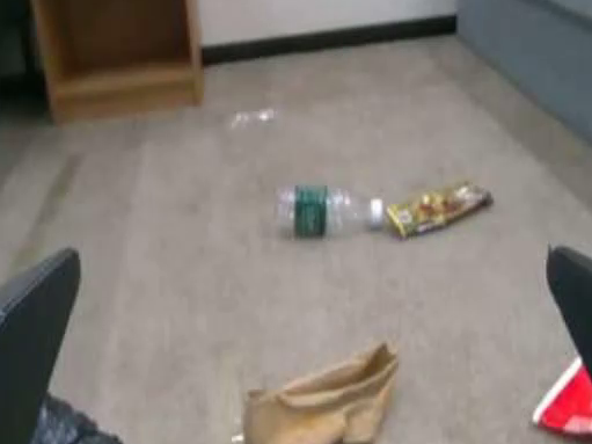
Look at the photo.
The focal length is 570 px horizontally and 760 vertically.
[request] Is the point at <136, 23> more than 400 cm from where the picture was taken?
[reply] No
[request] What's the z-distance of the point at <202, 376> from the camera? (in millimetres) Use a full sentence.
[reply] The point at <202, 376> is at a depth of 716 mm.
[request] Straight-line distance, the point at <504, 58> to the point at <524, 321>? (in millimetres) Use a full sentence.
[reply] The point at <504, 58> and the point at <524, 321> are 900 mm apart.
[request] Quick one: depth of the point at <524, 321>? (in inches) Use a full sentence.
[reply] The point at <524, 321> is at a depth of 30.3 in.
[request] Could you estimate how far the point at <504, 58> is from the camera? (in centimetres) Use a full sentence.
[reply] The camera is separated from the point at <504, 58> by 153.2 cm.
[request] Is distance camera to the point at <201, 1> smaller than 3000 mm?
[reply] Yes
